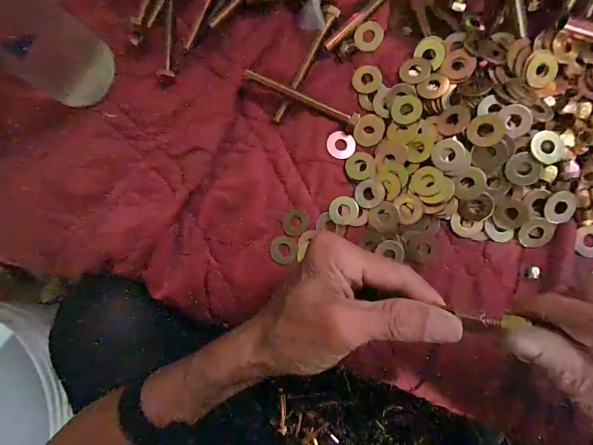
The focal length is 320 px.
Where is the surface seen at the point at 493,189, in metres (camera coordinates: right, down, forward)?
(0.153, -0.026, 0.253)

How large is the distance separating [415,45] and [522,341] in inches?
9.41

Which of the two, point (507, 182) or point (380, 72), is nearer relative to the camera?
point (507, 182)

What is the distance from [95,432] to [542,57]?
46.9 centimetres

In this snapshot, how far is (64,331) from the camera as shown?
0.927 ft

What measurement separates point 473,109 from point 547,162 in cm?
6.6

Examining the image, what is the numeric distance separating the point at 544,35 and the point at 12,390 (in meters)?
0.996

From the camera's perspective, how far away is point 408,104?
270 millimetres

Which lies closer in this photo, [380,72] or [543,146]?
[543,146]

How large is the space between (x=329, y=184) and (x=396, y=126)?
7.4cm

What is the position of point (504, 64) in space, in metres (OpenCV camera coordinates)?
(0.162, -0.124, 0.254)

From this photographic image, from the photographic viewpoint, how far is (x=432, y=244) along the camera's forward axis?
0.268 meters

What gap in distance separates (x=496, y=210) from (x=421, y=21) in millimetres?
168

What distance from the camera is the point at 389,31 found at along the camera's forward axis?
279mm

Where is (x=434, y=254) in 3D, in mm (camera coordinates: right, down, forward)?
(114, 27, 268)

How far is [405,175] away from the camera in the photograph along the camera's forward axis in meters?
0.263

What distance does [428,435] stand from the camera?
0.361 m

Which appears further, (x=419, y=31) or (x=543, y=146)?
(x=419, y=31)

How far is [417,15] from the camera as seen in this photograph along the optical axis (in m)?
0.270

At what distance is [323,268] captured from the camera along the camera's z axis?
18.7cm

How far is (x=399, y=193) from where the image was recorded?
0.871 feet
